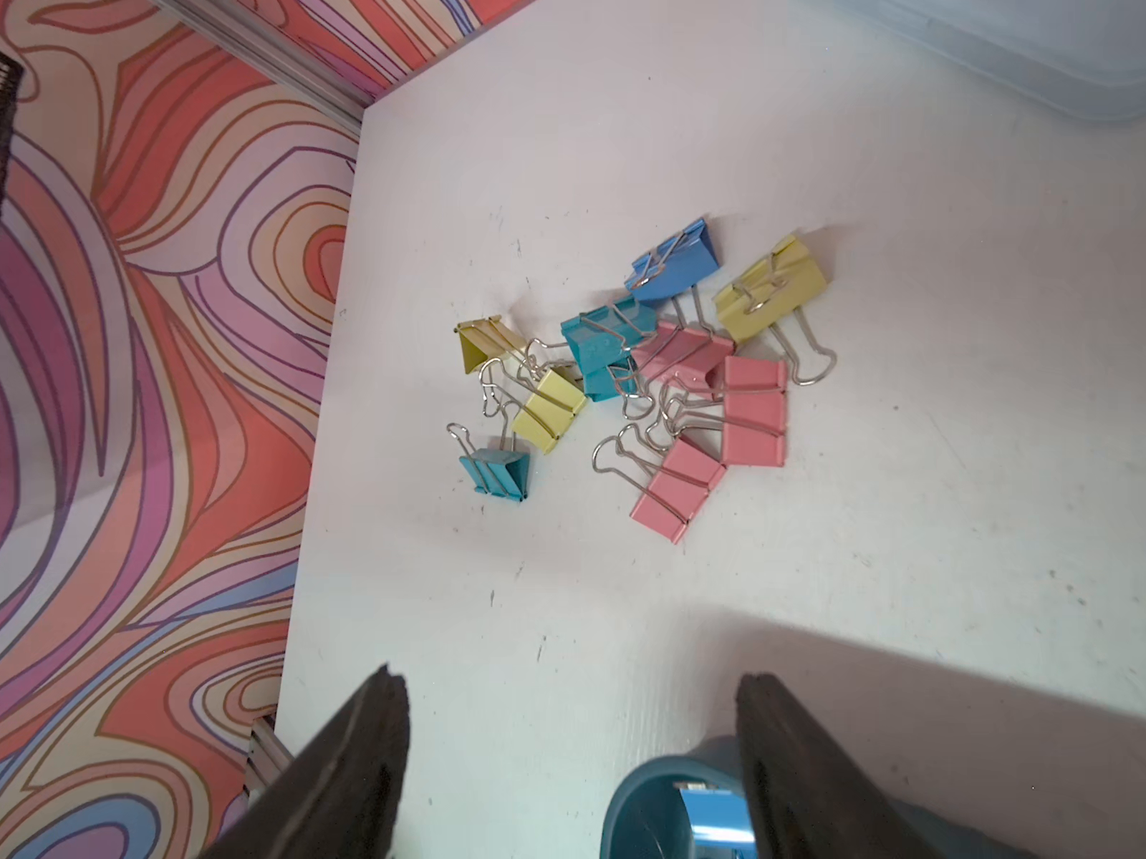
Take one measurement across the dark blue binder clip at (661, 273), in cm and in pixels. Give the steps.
True size ≈ 5.5 cm
Opposite edges: (630, 293), (711, 242)
Size in pixels = sqrt((711 - 630)^2 + (293 - 242)^2) = 96 px
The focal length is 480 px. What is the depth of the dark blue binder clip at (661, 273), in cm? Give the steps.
Depth = focal length * true size / size in pixels = 480 * 5.5 / 96 = 27.5 cm
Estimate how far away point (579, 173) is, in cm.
36.6
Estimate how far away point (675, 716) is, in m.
0.27
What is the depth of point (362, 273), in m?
0.55
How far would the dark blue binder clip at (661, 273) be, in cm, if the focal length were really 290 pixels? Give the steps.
Depth = focal length * true size / size in pixels = 290 * 5.5 / 96 = 16.6 cm
